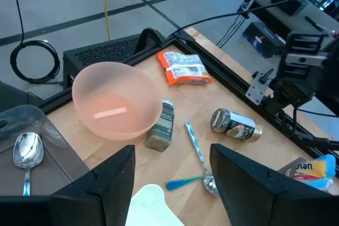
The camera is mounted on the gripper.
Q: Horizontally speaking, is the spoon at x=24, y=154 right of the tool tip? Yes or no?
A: No
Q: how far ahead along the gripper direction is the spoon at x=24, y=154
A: 174 millimeters
